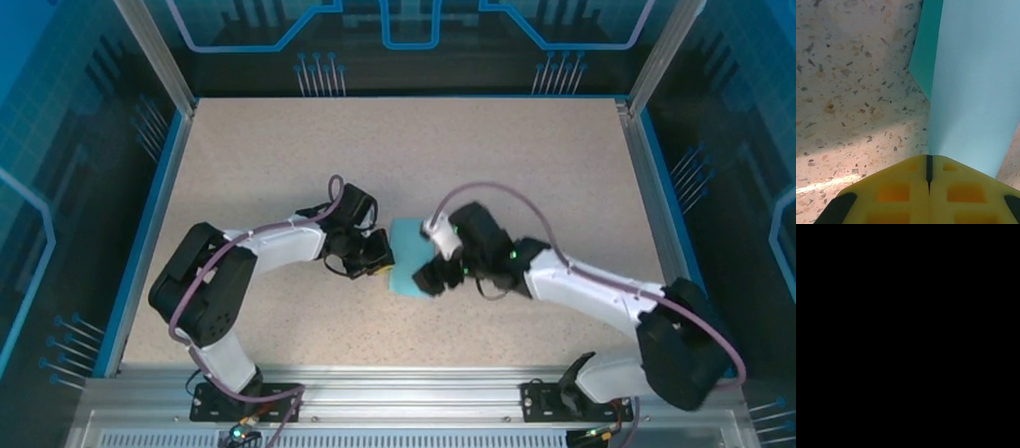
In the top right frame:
- Operator question: how far should I jog the arm left/right and up/down to center on the paper seen at (999, 57) in centimetres?
- The move is 3.5 centimetres right and 2.9 centimetres up.
- Is the paper seen at (999, 57) beyond where the jaws end up after a 3 centimetres advance along their pointing direction?
- Yes
